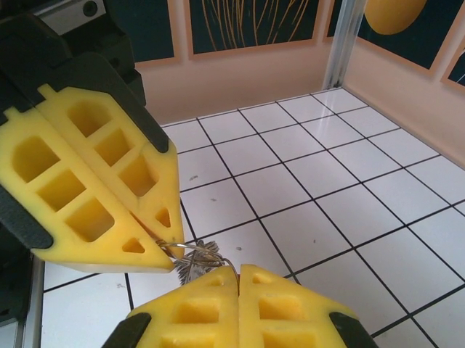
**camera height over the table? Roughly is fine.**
The camera is at 14 inches.

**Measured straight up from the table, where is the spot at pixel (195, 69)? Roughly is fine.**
It's 3 inches up.

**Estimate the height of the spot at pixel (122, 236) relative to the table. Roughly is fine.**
Its height is 11 inches.

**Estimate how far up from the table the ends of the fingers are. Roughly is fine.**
The drop is 10 inches.

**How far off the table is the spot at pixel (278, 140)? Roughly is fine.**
It's 0 inches up.

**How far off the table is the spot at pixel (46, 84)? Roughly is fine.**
It's 12 inches up.

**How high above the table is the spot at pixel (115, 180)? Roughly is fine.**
Its height is 11 inches.

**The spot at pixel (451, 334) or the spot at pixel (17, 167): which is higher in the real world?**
The spot at pixel (17, 167) is higher.

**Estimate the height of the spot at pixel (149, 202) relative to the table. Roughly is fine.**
Its height is 11 inches.

